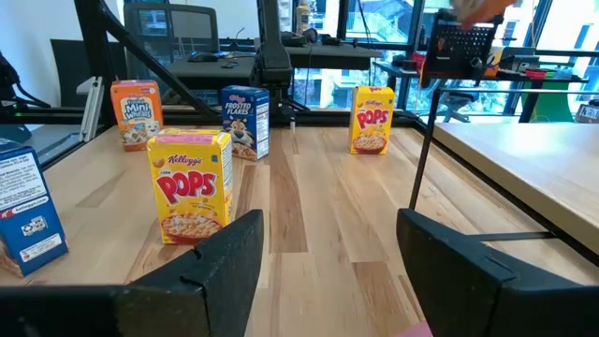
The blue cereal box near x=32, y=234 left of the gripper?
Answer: yep
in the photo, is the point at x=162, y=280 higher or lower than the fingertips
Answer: lower
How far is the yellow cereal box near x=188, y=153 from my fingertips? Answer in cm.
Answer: 22.8 centimeters
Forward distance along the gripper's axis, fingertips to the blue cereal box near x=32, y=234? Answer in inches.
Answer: 5.9 inches
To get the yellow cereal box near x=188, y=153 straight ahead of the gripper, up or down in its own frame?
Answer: down
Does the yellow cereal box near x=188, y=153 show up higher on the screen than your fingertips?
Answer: yep
